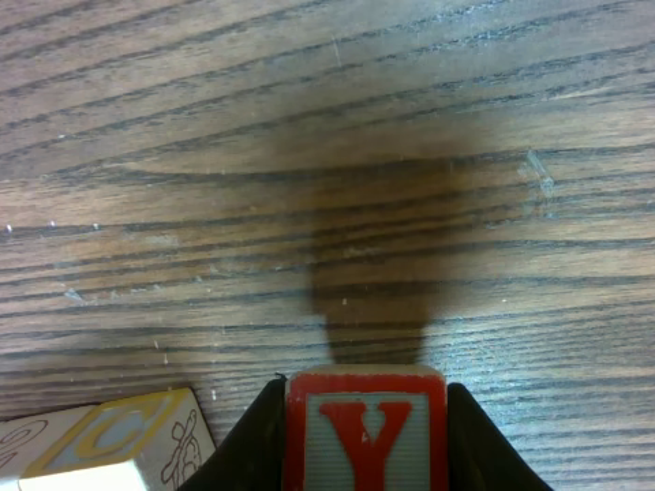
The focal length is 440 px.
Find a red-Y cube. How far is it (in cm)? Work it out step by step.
Location: (365, 408)
Edge pixels: (287, 428), (445, 428)
Size in pixels = 445 - 287 = 158 px
Actual size: about 2.9 cm
Depth = focal length * actual size / size in pixels = 440 * 2.9 / 158 = 8.1 cm
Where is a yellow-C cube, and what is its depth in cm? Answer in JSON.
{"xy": [137, 445], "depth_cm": 10.6}
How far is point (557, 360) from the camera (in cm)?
11.9
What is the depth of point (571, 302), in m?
0.114
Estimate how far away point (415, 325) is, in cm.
11.8
